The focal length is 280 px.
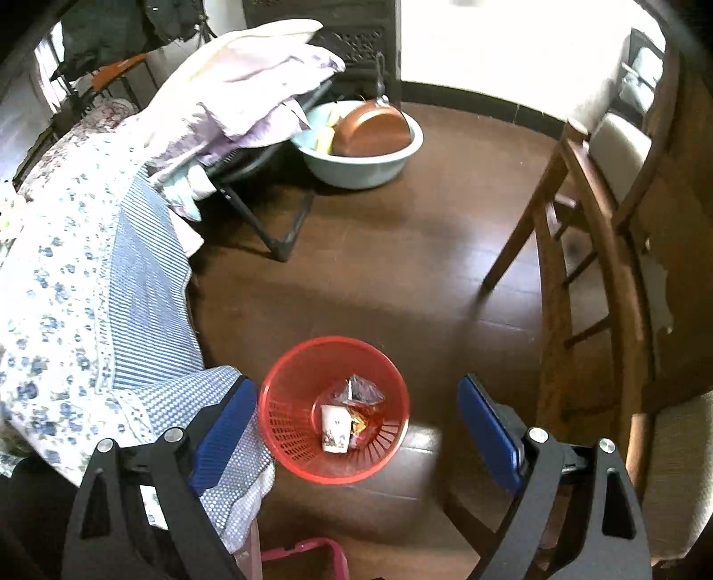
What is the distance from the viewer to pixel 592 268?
230 millimetres

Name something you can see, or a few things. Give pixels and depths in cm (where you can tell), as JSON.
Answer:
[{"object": "teal basin", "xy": [360, 170], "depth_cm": 66.2}, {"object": "white paper cup", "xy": [334, 428], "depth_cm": 42.9}, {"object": "wooden chair", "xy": [600, 223]}, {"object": "red mesh trash basket", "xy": [285, 415]}, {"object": "blue floral cover", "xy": [67, 290]}, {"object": "clear plastic wrapper", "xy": [362, 391]}]

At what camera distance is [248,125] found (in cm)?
34.2

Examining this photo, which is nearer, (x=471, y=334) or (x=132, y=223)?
(x=132, y=223)

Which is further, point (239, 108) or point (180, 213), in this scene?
point (180, 213)

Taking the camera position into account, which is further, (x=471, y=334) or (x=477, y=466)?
(x=471, y=334)

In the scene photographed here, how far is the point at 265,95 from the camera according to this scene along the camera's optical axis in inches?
14.25

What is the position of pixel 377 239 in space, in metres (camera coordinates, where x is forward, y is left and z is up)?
(0.693, -0.050, 0.166)

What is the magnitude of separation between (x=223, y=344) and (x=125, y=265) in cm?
33.4

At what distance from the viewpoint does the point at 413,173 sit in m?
0.805

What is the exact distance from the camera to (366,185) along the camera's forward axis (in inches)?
29.49

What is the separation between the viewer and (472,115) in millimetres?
1005

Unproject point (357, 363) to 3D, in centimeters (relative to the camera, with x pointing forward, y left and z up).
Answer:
(42.5, 0.0, -9.2)

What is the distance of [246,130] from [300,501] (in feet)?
2.210

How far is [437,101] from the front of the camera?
3.345 feet

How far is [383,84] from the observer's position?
1.821 ft

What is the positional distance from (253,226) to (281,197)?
28.7 centimetres

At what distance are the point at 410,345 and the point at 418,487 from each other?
11.69 inches
